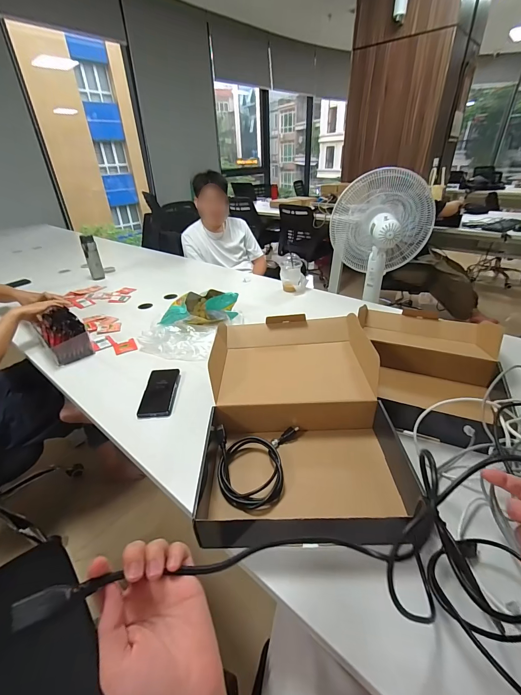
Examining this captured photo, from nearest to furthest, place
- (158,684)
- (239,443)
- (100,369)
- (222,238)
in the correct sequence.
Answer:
(158,684)
(239,443)
(100,369)
(222,238)

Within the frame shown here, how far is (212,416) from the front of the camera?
60.7cm

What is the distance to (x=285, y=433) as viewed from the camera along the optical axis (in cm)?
63.9

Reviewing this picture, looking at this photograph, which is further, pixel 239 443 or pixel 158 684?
pixel 239 443

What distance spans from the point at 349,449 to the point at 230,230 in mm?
1640

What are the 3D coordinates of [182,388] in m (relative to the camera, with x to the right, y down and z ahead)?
(-0.201, 0.106, 0.808)

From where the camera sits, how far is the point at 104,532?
1228 millimetres

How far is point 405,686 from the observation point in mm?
351

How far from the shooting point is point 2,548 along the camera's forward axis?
1.223m

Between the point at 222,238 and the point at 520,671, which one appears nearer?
the point at 520,671

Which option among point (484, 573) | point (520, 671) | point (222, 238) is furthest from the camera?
point (222, 238)

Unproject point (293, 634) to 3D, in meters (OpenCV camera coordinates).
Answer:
(0.052, 0.456, 0.495)

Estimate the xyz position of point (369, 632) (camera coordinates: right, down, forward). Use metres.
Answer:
(0.136, 0.357, 0.390)

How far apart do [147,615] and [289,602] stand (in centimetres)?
24.0

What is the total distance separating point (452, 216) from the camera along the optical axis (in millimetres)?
2304

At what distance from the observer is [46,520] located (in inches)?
52.39

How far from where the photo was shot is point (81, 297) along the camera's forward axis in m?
1.347

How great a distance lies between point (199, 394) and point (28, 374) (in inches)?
29.67

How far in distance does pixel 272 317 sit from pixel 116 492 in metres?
1.017

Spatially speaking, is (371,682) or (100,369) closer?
(371,682)

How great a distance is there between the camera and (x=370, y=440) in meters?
0.629

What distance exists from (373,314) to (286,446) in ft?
2.087

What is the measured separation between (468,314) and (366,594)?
8.464ft
